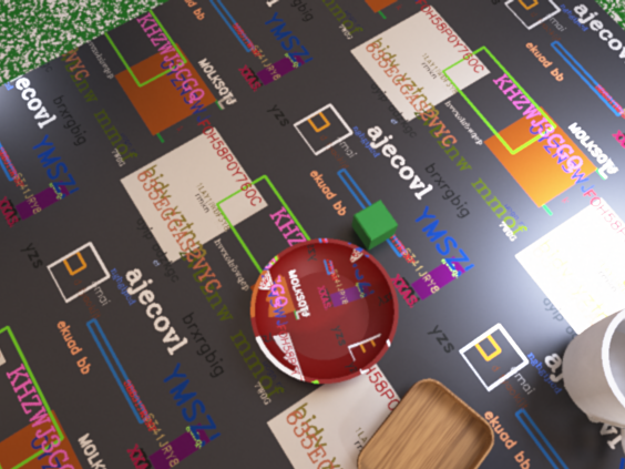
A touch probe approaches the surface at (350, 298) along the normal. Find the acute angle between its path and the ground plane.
Approximately 90 degrees.
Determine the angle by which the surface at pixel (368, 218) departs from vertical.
Approximately 90 degrees.
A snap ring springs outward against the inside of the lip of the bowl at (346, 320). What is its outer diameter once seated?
Approximately 12.1 cm.
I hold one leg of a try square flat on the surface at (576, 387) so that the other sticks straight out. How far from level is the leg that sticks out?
Approximately 6 degrees.
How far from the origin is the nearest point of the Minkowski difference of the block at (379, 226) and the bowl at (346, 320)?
Approximately 1.3 cm.
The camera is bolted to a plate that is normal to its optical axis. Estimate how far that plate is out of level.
Approximately 20 degrees.
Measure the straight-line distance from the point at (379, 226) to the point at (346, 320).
Approximately 9.2 cm.
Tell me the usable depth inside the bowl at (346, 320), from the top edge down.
Approximately 2.8 cm.
